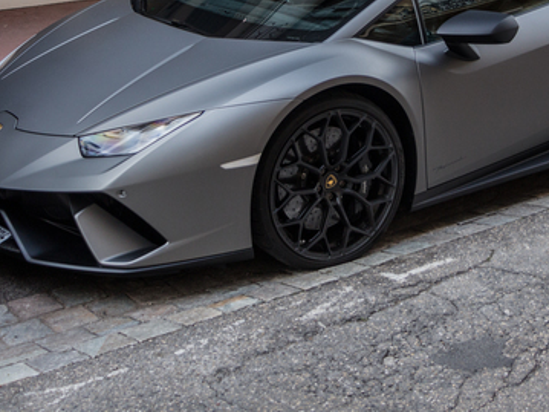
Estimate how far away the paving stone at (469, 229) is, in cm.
459.8
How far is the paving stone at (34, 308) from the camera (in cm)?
385.2
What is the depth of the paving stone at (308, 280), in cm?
398.6
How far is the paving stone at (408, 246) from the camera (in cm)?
436.3
